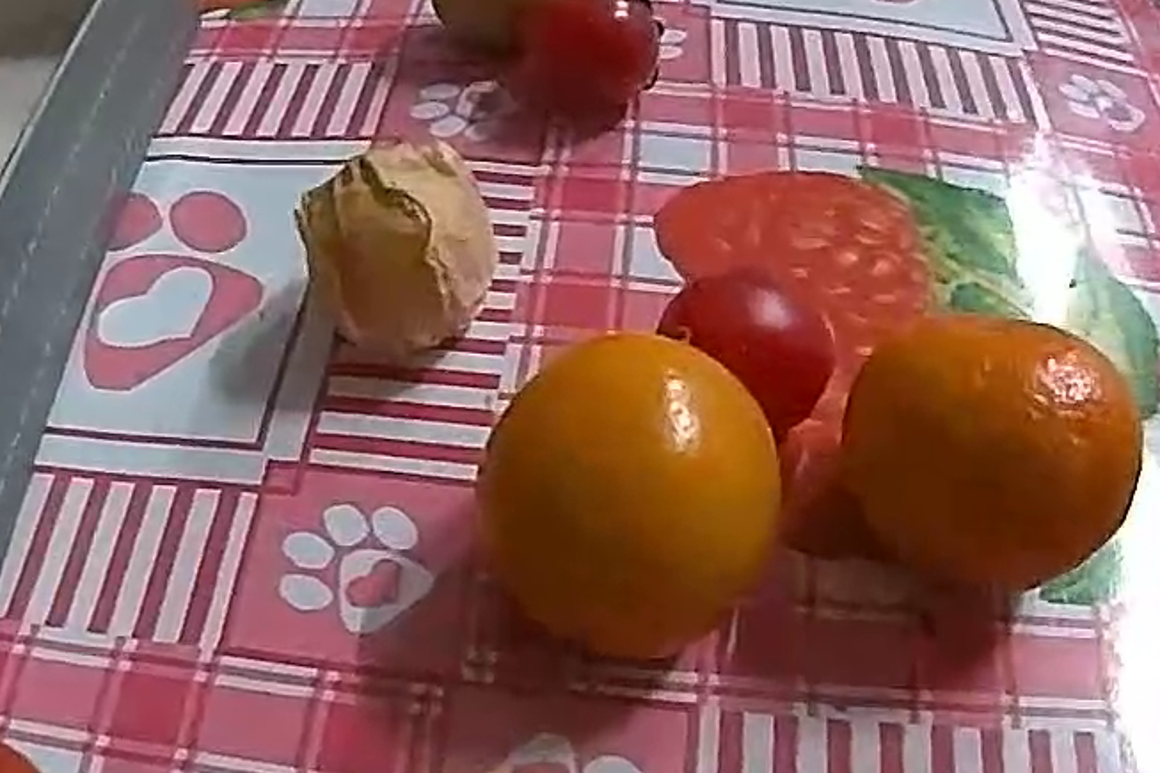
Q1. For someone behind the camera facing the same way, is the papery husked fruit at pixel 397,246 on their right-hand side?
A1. no

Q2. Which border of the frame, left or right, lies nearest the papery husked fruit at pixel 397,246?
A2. left

